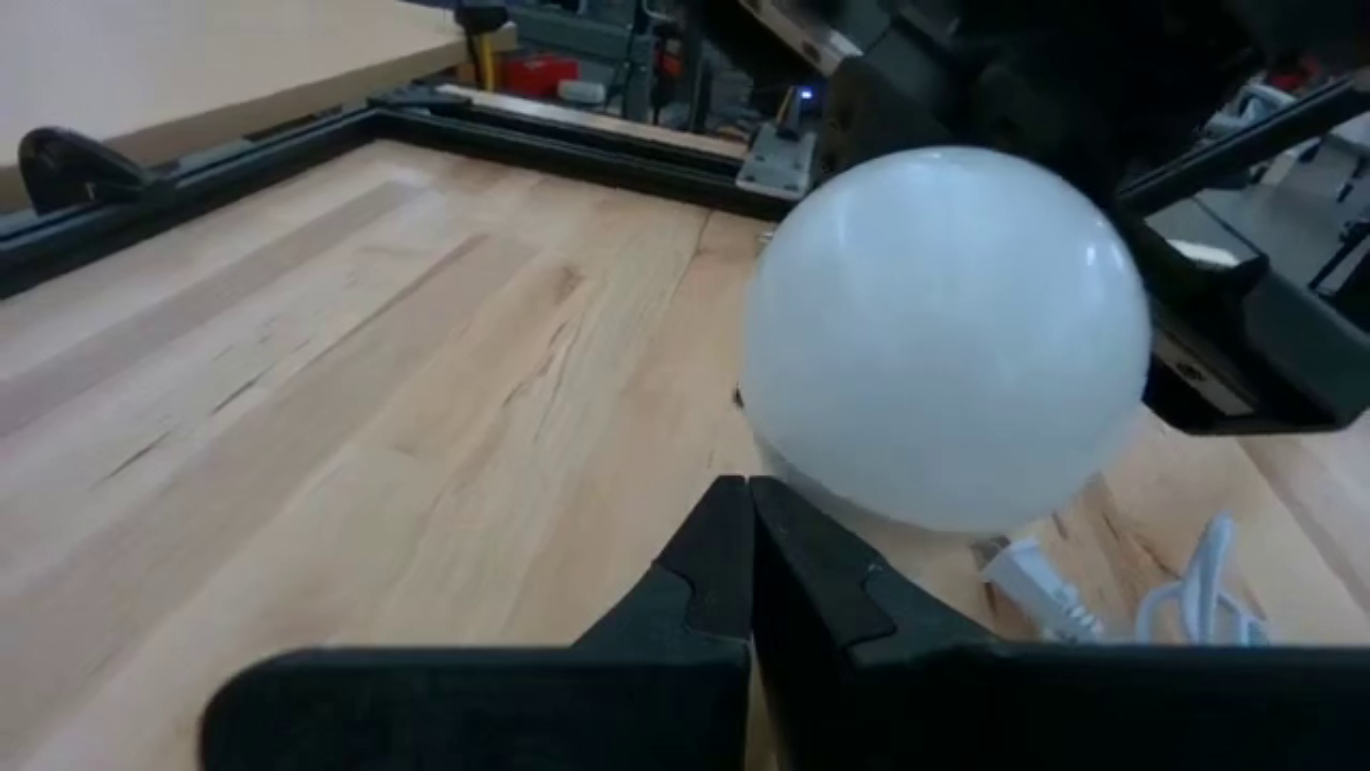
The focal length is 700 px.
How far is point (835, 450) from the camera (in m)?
0.10
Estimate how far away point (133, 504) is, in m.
0.22
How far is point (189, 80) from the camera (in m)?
0.53
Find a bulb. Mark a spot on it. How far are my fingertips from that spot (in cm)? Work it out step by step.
Where the fingertips would meet: at (755, 513), depth ≈ 11.0 cm
Bulb: at (949, 328), depth ≈ 8.7 cm
Forward = object depth - fingertip depth = 8.7 - 11.0 = -2.3 cm
Right of the fingertips ≈ 2.3 cm
Down from the fingertips ≈ -2.7 cm
Straight-line distance = sqrt(forward^2 + right^2 + down^2) = sqrt((-2.3)^2 + 2.3^2 + (-2.7)^2) = 4.2 cm
